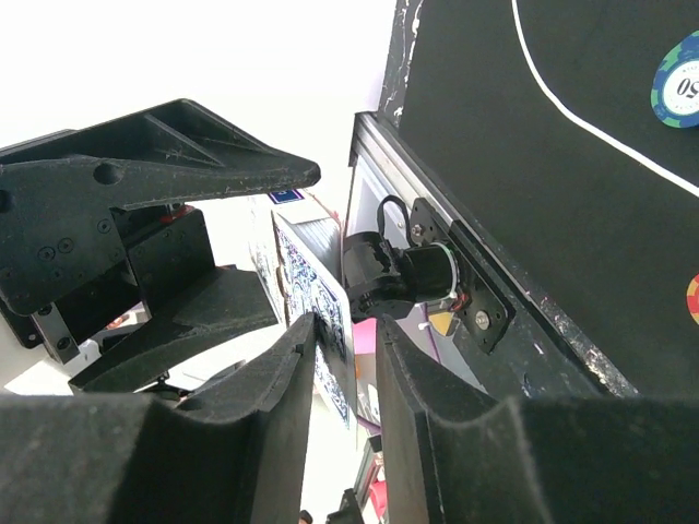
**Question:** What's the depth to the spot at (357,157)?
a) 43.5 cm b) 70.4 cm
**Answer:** b

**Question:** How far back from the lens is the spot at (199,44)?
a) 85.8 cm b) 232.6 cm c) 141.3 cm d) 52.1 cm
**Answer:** d

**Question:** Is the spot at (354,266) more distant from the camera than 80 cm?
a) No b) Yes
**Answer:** a

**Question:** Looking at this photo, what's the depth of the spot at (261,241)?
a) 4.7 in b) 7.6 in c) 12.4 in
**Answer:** b

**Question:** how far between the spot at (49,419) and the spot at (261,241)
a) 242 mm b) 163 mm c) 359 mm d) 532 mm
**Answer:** b

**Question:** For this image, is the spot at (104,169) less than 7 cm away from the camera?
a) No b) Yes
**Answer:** a

